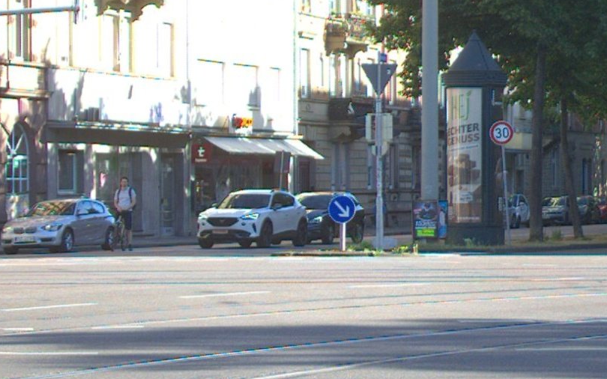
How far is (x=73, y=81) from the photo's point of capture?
77.2 meters

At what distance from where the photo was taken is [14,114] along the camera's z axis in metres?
73.9

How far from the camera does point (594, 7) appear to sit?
69021 mm

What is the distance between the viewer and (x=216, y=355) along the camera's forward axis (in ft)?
64.2

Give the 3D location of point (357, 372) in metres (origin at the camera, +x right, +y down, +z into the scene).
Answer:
(0.38, 1.27, 17.98)

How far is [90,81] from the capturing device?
78.2 meters

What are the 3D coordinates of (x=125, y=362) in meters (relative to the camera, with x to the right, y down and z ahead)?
(-1.29, 1.25, 18.69)

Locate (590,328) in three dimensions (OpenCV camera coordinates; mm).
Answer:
(2557, 1230, 22775)

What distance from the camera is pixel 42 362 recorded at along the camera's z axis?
18970 millimetres

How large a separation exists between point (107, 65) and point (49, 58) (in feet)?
13.6

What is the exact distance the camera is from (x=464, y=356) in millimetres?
19349

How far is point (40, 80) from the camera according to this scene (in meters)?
75.0

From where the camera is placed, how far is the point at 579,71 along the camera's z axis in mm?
74083
